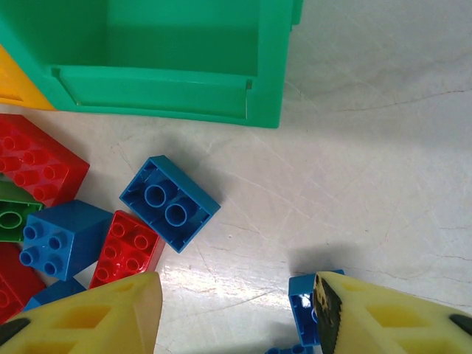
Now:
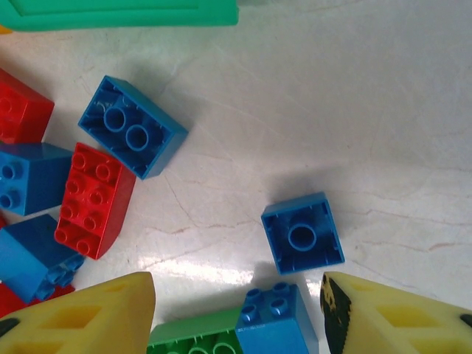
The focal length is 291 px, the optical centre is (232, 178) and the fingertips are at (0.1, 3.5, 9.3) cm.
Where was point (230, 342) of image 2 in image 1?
out of view
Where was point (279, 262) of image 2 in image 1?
[302, 334]
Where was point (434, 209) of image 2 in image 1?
[439, 291]
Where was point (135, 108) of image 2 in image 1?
[176, 188]
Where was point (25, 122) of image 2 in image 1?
[64, 185]
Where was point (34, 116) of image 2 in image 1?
[72, 180]
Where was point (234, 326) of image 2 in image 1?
out of view
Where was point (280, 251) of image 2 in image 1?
[302, 324]
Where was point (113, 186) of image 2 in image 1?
[148, 253]
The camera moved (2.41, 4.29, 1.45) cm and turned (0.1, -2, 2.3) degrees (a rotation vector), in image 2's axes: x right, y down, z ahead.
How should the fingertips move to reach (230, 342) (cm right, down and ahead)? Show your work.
Match in image 1: out of view, so can't triangulate
Depth by eye ≈ 15.5 cm
Right of the camera ≈ -0.1 cm
Down from the camera ≈ 8.9 cm
From the fingertips = (right, down, depth) − fingertips = (-0.1, 8.9, 15.5) − (0.1, 3.5, 9.3) = (-0.2, 5.4, 6.2) cm
Is that point where the fingertips would close? no
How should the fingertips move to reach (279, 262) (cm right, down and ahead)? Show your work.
Match in image 1: (302, 334)
Lens distortion: small
With the camera's turn undone = (302, 334) rotated by (-0.1, 2, -2.3) degrees = (319, 333)
Parallax in y = 333 − 262 = 71 px
Pixels from centre = 333 − 178 = 155 px
Depth = (focal length × move down − pixels from centre × move ahead) / parallax = (291 × 4.29 − 155 × 1.45) / 71 = (1248.39 − 224.75) / 71 = 1023.64 / 71 = 14.4 cm
Right of the camera = (x − centre x) × depth / focal length = (279 − 232) × 14.4 / 291 = 2.3 cm
Down from the camera = (y − centre y) × depth / focal length = (262 − 178) × 14.4 / 291 = 4.2 cm
From the fingertips = (right, down, depth) − fingertips = (2.3, 4.2, 14.4) − (0.1, 3.5, 9.3) = (2.2, 0.7, 5.1) cm
Is that point where the fingertips would close? no
